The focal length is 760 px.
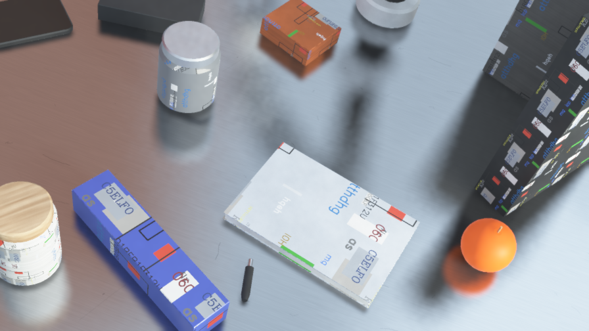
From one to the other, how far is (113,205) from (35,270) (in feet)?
0.336

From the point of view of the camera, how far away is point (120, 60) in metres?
0.972

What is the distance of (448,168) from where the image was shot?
0.961 m

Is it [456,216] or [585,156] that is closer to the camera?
[456,216]

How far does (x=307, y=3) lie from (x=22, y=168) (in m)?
0.479

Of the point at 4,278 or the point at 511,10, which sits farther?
the point at 511,10

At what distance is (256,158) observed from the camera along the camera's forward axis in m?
0.915

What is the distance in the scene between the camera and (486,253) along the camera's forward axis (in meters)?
0.834

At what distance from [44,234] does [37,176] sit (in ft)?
0.491

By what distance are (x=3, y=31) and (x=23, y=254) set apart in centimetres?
37.0

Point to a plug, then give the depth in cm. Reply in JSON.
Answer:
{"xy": [247, 281], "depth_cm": 80.1}

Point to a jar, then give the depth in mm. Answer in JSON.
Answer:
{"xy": [188, 66], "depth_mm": 872}

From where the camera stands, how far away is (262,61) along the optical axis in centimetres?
101.7

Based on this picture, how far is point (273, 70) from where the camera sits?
1011 millimetres

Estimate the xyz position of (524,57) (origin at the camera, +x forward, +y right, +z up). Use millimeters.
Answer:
(1027, 312, 147)

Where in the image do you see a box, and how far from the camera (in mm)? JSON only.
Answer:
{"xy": [149, 255], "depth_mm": 766}

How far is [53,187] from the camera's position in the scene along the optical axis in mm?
840

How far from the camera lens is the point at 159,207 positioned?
0.849 m

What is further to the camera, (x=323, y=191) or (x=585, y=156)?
(x=585, y=156)

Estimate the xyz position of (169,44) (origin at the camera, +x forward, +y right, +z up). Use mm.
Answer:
(873, -144, 140)
